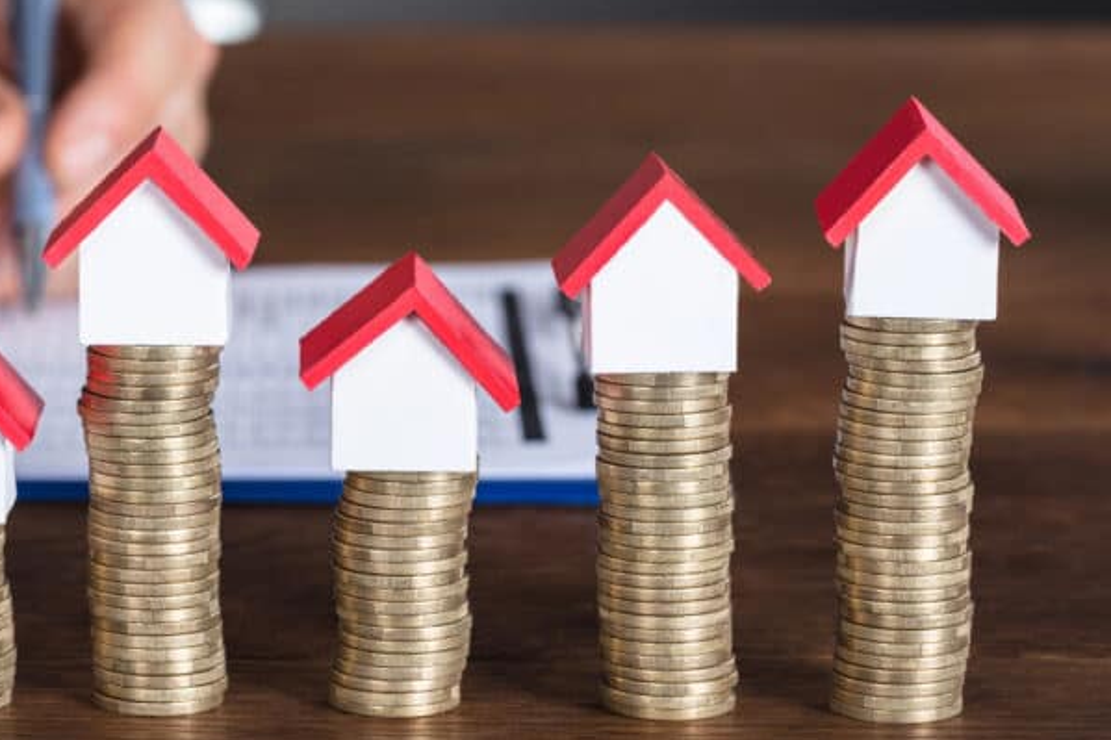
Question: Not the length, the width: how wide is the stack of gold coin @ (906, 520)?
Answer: 2.2 centimetres.

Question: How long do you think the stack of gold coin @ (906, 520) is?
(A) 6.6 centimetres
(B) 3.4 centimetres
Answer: A

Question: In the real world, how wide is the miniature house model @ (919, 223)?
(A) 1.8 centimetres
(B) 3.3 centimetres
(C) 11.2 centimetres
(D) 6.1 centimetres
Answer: B

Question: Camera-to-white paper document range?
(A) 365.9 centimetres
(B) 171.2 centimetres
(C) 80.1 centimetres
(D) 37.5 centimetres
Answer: C

